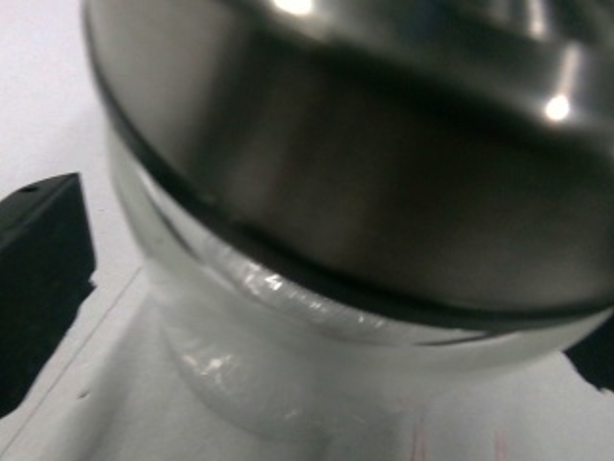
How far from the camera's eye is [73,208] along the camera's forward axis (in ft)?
0.238

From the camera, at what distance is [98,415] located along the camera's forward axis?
0.102 m

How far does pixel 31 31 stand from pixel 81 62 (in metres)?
0.032

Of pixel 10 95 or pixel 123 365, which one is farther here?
pixel 10 95

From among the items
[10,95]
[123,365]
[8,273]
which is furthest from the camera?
[10,95]

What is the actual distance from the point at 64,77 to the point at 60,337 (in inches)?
5.33

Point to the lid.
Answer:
(398, 164)

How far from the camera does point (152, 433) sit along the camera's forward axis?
10.2cm

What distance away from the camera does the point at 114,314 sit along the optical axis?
0.381 feet

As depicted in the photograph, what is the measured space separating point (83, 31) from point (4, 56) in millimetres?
35

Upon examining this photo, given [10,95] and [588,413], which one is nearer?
[588,413]

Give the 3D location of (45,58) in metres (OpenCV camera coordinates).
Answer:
(-0.111, -0.073, 0.165)

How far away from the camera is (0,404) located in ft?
0.188

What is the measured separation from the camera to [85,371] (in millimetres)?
107

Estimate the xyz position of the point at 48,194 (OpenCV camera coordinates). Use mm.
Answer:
(-45, -6, 68)

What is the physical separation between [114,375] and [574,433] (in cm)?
12.9

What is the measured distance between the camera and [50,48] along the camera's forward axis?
6.65 inches

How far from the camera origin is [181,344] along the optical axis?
99 millimetres
